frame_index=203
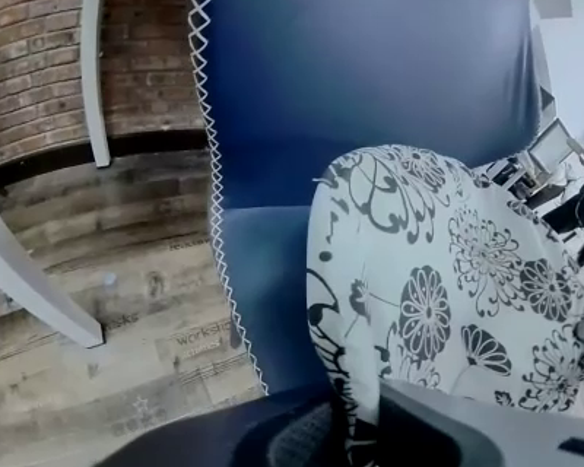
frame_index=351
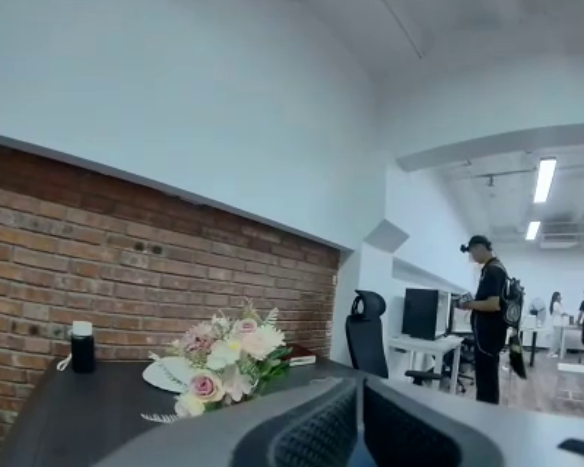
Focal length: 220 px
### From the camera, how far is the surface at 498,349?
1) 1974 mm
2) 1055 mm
2

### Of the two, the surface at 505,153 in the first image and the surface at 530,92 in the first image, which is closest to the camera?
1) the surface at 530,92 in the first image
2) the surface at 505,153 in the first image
1

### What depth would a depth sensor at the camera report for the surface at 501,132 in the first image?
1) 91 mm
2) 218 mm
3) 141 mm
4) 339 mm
2

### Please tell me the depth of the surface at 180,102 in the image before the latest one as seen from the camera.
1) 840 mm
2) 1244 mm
1

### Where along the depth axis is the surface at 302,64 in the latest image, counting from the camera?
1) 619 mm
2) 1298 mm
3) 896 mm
2

